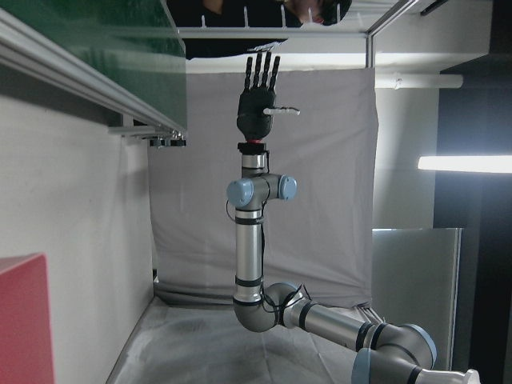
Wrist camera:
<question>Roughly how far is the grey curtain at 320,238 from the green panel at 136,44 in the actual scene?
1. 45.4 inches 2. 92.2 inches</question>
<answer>1</answer>
